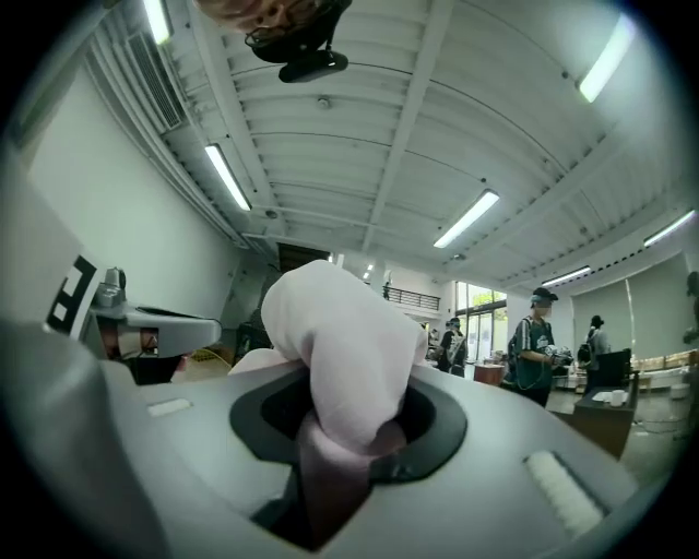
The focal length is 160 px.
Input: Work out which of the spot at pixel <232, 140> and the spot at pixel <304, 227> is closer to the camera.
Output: The spot at pixel <232, 140>.
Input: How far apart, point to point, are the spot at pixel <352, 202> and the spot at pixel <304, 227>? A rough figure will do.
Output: I'd say 126 cm.
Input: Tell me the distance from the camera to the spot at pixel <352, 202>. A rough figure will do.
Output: 222 cm from the camera.
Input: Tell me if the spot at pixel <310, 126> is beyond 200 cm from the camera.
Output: No
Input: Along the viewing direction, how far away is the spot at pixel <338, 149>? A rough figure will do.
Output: Somewhere near 147 cm.
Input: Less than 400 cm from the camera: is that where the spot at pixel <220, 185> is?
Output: Yes
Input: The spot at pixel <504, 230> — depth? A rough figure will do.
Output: That's 180 cm.
